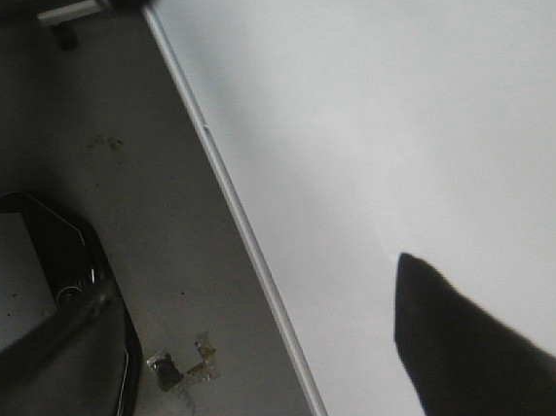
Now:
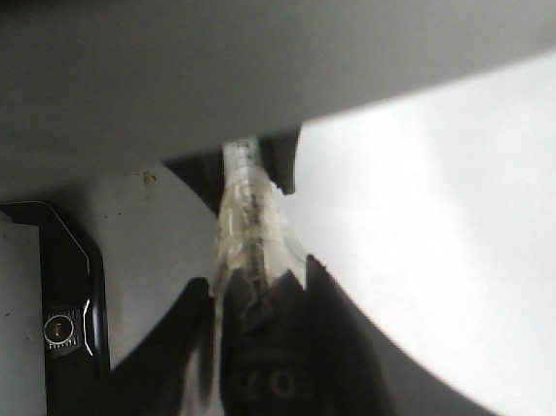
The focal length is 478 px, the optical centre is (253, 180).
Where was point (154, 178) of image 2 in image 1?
[120, 142]
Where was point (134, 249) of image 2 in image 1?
[122, 213]
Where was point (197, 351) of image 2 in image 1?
on the gripper
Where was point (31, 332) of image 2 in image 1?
[43, 307]
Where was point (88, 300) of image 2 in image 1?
[90, 269]
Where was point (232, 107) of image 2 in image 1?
out of view
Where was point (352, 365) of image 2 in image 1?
on the gripper
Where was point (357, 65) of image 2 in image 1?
out of view
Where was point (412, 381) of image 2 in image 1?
on the gripper
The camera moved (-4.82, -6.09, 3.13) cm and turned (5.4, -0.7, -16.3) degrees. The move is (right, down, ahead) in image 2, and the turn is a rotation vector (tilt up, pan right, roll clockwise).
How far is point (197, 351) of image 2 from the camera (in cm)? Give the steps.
Match in image 1: it moves with the camera, so can't triangulate
Depth by eye ≈ 9.0 cm
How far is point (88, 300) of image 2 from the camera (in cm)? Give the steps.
Match in image 1: (90, 269)
Lens distortion: small
Corrected for the turn = (90, 269) rotated by (-5.4, 0.7, 16.3) degrees = (69, 266)
Shift in y = 266 - 300 = -34 px
Pixels from centre = 266 - 180 = 86 px
Depth = (focal length · move down - pixels from centre · move ahead) / shift = (478 · (-6.09) - 86 · 3.13) / (-34) = (-2911.02 - 269.18) / (-34) = -3180.2 / (-34) = 93.5 cm
